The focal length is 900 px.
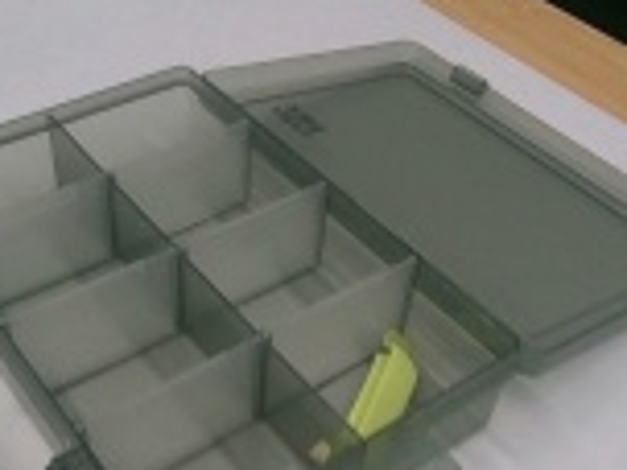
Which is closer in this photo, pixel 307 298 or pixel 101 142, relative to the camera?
pixel 307 298

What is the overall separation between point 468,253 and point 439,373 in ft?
0.219

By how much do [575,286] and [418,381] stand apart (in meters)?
0.085

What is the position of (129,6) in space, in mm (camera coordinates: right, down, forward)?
(-102, -126, 507)

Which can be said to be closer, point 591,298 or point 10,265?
point 10,265

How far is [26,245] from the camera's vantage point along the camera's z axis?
0.317m

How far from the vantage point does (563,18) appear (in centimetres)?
57.2

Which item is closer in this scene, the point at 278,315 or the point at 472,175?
the point at 278,315

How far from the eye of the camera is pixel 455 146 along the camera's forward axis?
0.416m

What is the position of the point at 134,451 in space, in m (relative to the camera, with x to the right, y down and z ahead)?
(-0.053, 0.064, 0.259)

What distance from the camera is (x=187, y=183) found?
35.3 centimetres

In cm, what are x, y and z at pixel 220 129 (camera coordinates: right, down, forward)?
(-3.6, -4.0, 35.1)

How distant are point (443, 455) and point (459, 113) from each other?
0.738 feet

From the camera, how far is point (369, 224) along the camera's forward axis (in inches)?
12.55

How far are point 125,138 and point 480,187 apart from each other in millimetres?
153

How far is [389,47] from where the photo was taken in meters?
0.461

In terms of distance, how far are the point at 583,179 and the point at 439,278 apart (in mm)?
140

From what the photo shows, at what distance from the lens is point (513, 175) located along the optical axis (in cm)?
40.4

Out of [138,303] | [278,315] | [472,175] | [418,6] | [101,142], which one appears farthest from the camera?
[418,6]

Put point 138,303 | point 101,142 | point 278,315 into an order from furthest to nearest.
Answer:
point 101,142
point 278,315
point 138,303

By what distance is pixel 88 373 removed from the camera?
30.2cm

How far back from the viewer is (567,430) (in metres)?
0.305

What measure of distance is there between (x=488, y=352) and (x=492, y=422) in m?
0.030
